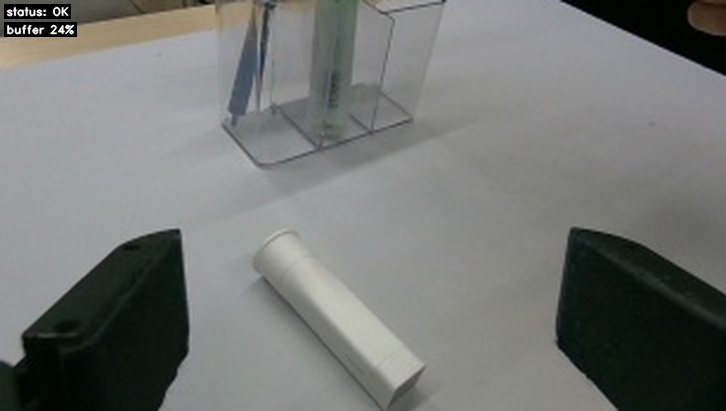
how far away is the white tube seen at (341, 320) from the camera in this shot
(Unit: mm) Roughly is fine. Roughly 211 mm from the viewpoint.
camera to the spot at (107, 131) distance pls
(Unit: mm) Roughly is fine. 315 mm.
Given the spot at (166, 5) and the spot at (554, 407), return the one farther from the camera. The spot at (166, 5) sits farther back.
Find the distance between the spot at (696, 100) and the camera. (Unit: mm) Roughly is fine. Estimated at 463 mm.
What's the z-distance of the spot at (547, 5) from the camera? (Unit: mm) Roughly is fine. It's 594 mm away.
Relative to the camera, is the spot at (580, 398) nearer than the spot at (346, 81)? yes
